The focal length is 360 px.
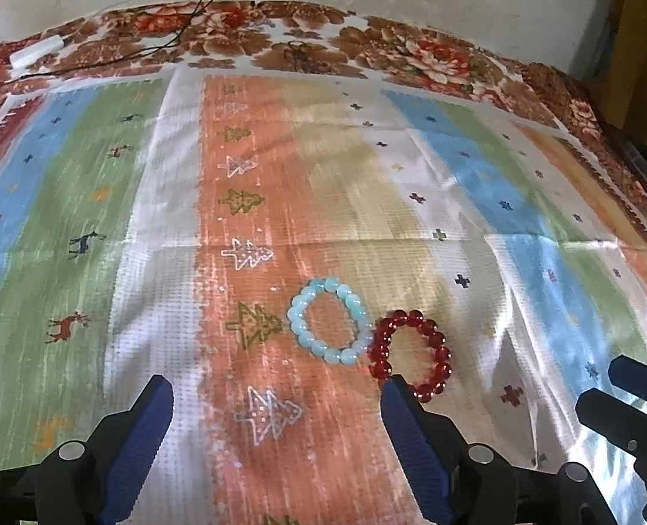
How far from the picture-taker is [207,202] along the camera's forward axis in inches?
12.79

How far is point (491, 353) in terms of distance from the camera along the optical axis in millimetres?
269

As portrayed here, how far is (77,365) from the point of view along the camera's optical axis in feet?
0.624

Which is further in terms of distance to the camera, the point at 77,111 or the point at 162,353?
the point at 77,111

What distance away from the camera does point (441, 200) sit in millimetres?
398

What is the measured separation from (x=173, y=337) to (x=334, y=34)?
2.630ft

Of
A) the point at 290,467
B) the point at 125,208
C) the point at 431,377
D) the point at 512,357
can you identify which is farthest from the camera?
the point at 125,208

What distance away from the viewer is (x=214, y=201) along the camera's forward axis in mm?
328

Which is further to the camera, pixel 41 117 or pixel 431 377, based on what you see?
pixel 41 117

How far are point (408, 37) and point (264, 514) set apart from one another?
0.982 meters

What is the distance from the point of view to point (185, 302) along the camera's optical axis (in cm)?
24.5

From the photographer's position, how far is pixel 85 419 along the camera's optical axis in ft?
0.553

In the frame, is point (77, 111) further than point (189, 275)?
Yes

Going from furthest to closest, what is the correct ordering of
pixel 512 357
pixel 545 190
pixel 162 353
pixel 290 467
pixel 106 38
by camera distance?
pixel 106 38
pixel 545 190
pixel 512 357
pixel 162 353
pixel 290 467

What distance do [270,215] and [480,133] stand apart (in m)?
0.471

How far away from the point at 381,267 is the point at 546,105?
0.949 metres

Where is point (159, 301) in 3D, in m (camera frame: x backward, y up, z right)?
(-0.240, -0.027, -0.118)

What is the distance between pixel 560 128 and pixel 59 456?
3.785 feet

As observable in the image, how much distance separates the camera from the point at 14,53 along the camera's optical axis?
0.517m

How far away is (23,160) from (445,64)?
2.946ft

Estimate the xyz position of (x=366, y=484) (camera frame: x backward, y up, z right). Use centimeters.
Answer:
(-18.6, -13.2, 3.0)

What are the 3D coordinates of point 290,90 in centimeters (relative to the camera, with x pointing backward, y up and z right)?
(-53.5, 27.9, -4.6)

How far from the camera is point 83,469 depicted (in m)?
0.056
